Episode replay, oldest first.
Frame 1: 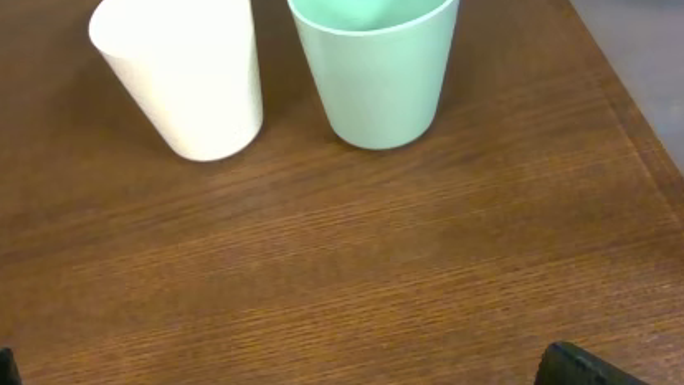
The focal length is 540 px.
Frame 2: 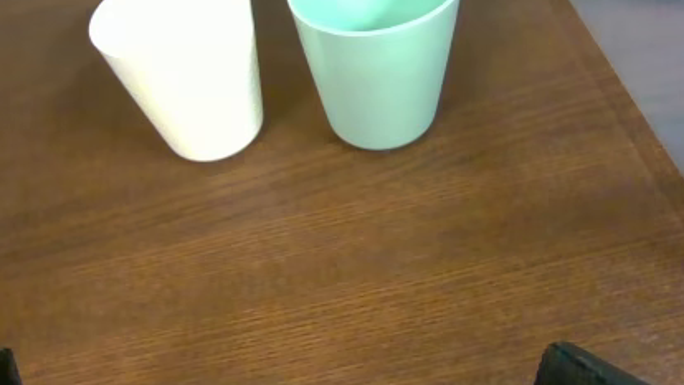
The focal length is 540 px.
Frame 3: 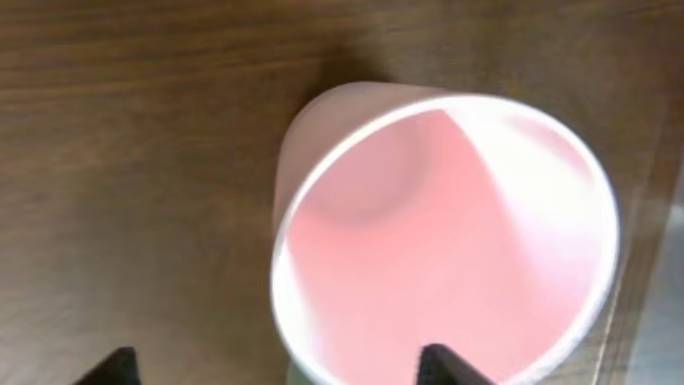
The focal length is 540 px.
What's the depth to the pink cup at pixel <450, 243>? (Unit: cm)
17.0 cm, roughly.
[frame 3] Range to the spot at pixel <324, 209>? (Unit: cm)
It's about 19.3 cm away.
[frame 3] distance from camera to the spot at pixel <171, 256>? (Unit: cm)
Maybe 19.3 cm.
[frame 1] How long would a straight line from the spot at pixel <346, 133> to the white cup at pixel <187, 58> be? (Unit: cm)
About 9.0 cm apart.
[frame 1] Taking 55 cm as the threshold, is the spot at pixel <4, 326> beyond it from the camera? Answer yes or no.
No
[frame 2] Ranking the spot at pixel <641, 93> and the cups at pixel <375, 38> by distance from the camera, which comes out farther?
The spot at pixel <641, 93>.
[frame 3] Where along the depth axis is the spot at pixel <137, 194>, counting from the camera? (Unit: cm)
18.2 cm or so.
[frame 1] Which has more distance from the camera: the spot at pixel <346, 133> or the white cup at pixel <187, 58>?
the spot at pixel <346, 133>
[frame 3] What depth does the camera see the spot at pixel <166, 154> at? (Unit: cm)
It's about 17.9 cm away.
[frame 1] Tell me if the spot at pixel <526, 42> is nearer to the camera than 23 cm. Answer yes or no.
No
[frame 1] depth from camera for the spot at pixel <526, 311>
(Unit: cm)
22.6 cm.
